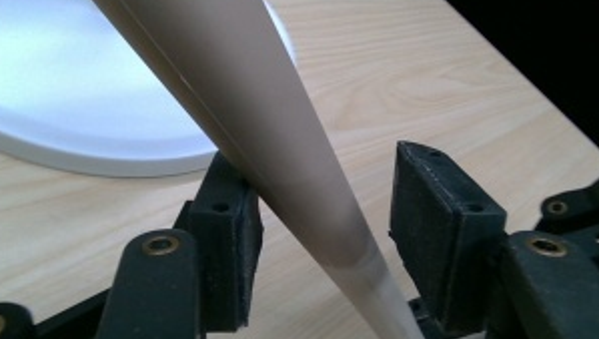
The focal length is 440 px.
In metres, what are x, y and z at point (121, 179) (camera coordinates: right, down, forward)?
(-0.076, 0.004, 0.186)

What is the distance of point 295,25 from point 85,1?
0.483ft

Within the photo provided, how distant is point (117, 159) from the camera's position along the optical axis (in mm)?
179

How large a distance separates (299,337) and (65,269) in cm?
9.3

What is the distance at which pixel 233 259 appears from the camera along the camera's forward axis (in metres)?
0.08

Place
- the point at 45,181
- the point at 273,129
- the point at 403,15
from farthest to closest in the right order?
the point at 403,15
the point at 45,181
the point at 273,129

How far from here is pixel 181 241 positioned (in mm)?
74

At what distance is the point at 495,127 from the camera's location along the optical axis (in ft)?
1.20

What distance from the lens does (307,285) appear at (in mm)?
193

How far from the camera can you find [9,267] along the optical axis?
147 mm

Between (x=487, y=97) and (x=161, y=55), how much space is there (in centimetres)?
38.5

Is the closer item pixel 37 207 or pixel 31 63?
pixel 37 207

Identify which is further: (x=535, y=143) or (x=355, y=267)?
(x=535, y=143)

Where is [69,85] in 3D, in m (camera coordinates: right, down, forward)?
(-0.101, -0.037, 0.191)

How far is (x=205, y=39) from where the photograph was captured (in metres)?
0.06

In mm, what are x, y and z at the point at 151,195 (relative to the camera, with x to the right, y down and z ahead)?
(-64, 11, 187)

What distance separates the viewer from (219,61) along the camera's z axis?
6.5cm

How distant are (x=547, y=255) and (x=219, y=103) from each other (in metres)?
0.06

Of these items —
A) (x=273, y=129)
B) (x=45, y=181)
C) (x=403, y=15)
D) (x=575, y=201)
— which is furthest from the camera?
(x=403, y=15)

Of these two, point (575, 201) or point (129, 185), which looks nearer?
point (575, 201)

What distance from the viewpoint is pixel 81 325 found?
0.07m

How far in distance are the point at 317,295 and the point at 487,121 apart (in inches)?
9.75

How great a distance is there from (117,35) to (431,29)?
1.039 ft
